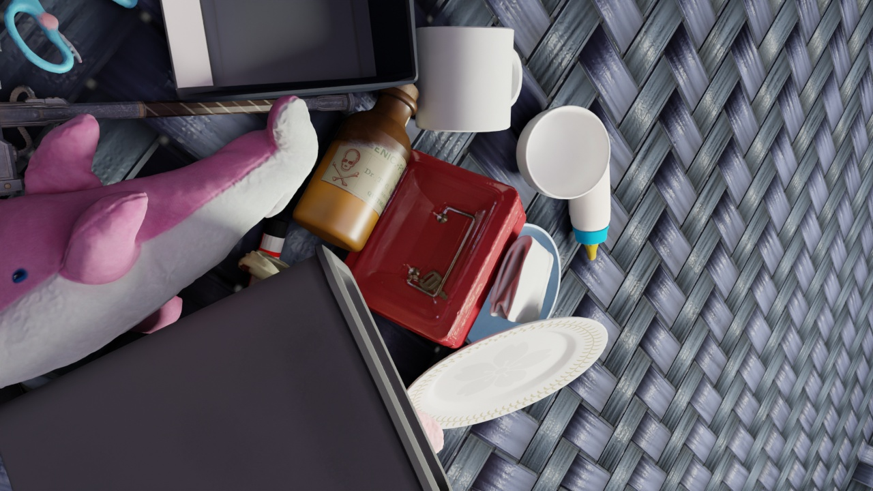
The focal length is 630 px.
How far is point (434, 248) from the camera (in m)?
0.54
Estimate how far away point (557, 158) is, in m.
0.69
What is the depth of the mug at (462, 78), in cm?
60.1
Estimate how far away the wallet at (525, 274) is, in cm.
62.1
